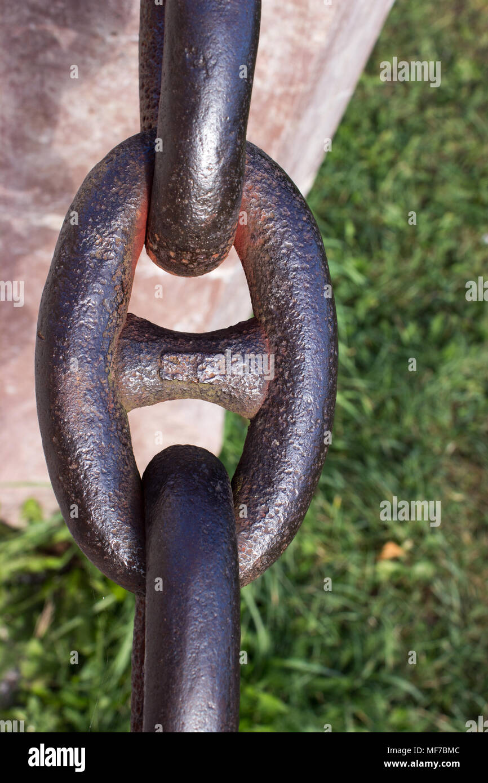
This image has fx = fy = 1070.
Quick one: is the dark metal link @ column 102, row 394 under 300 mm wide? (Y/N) Y.
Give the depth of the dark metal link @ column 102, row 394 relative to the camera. 656 mm.
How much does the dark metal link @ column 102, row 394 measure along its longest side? 290 mm.
